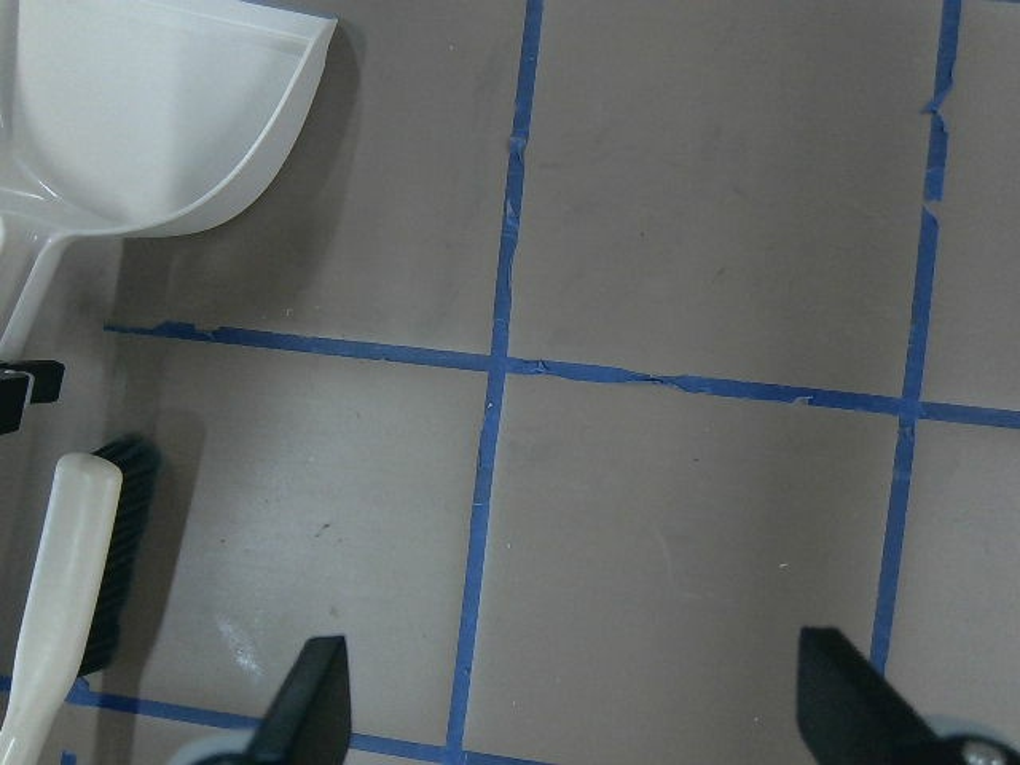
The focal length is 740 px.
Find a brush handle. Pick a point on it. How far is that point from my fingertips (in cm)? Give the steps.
Where the fingertips would meet: pixel (567, 649), depth ≈ 16.0 cm
Brush handle: pixel (86, 482), depth ≈ 41.1 cm
Ahead = object depth − fingertip depth = 41.1 − 16.0 = 25.1 cm
Right of the fingertips ≈ -24.9 cm
Down from the fingertips ≈ -0.2 cm
Distance = √(ahead² + right² + down²) = √(25.1² + (-24.9)² + (-0.2)²) = 35.4 cm
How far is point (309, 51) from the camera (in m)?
0.421
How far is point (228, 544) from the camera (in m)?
0.459
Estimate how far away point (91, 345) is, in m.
0.466
